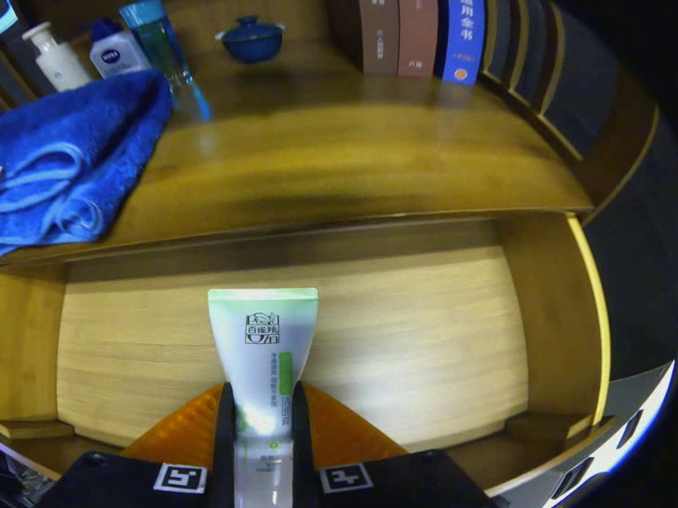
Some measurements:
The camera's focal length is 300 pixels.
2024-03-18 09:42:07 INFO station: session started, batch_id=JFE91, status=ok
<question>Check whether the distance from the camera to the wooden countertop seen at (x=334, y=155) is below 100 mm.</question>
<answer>Nope</answer>
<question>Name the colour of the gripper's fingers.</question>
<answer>Orange and black</answer>
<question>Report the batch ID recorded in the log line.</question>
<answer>The batch ID is JFE91.</answer>
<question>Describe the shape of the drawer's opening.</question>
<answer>Roughly rectangular</answer>
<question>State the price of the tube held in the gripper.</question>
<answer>The photo can't tell what the tube cost.</answer>
